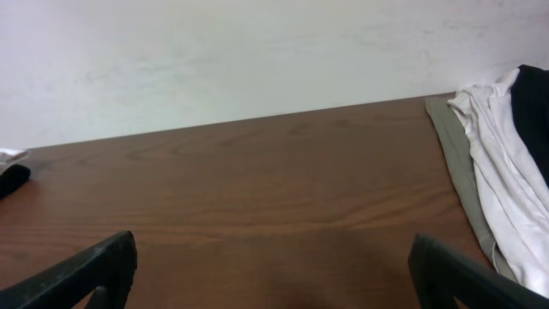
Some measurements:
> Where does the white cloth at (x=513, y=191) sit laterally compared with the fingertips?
right: 25.0 centimeters
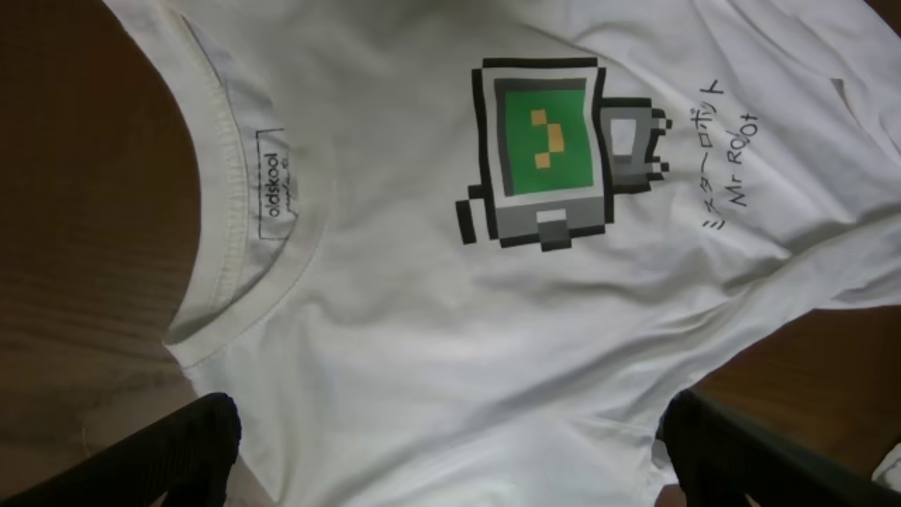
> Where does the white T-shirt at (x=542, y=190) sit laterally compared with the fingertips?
right: 5.5 centimeters
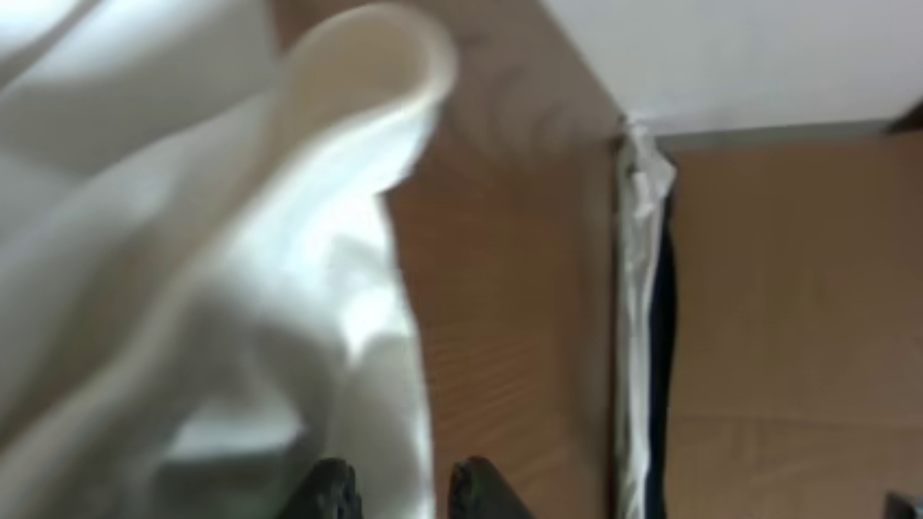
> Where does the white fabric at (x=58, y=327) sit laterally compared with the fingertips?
left: 5.4 centimeters
